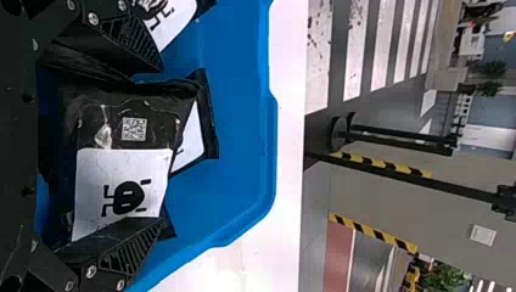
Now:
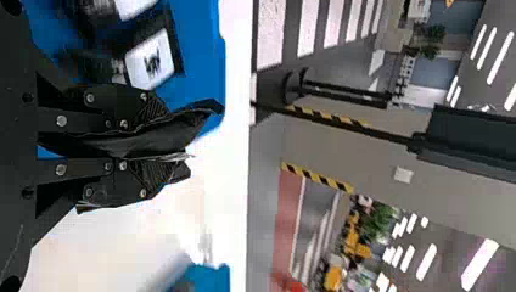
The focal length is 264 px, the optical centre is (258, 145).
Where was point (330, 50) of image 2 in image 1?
[377, 92]
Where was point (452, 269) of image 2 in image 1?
out of view
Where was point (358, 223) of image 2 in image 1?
[419, 281]
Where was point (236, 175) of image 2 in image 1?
[285, 258]
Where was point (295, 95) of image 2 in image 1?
[342, 141]
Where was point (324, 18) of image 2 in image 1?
[370, 61]
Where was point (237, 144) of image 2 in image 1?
[287, 219]
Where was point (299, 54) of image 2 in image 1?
[346, 97]
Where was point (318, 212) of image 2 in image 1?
[371, 266]
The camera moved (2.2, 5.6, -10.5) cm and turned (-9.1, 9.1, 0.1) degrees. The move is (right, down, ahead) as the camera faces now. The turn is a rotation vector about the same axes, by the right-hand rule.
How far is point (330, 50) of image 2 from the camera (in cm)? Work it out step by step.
In image 1: (377, 92)
Lens distortion: small
Without the rotation = (377, 92) rotated by (9.1, -9.1, -0.1) degrees = (333, 51)
Parallax in x = 333 - 330 = 3 px, too small to triangulate
Estimated depth ≈ 330.7 cm
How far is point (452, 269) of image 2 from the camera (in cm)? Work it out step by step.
In image 1: out of view, so can't triangulate
Estimated depth ≈ 465.1 cm
